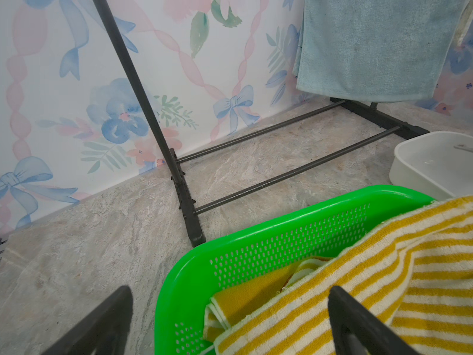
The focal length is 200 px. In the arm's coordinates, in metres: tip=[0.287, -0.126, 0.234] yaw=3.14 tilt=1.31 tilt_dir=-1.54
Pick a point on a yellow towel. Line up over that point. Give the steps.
Yellow towel: pixel (415, 276)
Going straight down, the gripper lands: below the picture
Error right in the picture ≈ 0.199 m
Error up in the picture ≈ 0.068 m
Picture right, in the arm's axes = (cos(yaw), sin(yaw)) = (cos(3.14), sin(3.14)) = (-1.000, 0.002)
Picture up, in the arm's axes = (-sin(yaw), cos(yaw)) = (-0.002, -1.000)
Move = error right × picture right + error up × picture up = 0.199 × (-1.000, 0.002) + 0.068 × (-0.002, -1.000) = (-0.199, -0.068) m
Goal = tip + move = (0.287, -0.126) + (-0.199, -0.068) = (0.088, -0.194) m
Distance to move = √((-0.199)² + (-0.068)²) = 0.210 m
Lined up before the move (within 0.02 m)? 0.210 ≥ 0.02, so no
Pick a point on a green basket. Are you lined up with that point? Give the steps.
Green basket: pixel (268, 240)
Going straight down, the gripper lands: below the picture
Error right in the picture ≈ 0.027 m
Error up in the picture ≈ 0.112 m
Picture right, in the arm's axes = (cos(yaw), sin(yaw)) = (cos(3.14), sin(3.14)) = (-1.000, 0.002)
Picture up, in the arm's axes = (-sin(yaw), cos(yaw)) = (-0.002, -1.000)
Move = error right × picture right + error up × picture up = 0.027 × (-1.000, 0.002) + 0.112 × (-0.002, -1.000) = (-0.027, -0.112) m
Goal = tip + move = (0.287, -0.126) + (-0.027, -0.112) = (0.260, -0.238) m
Distance to move = √((-0.027)² + (-0.112)²) = 0.115 m
Lined up (within 0.02 m)? 0.115 ≥ 0.02, so no
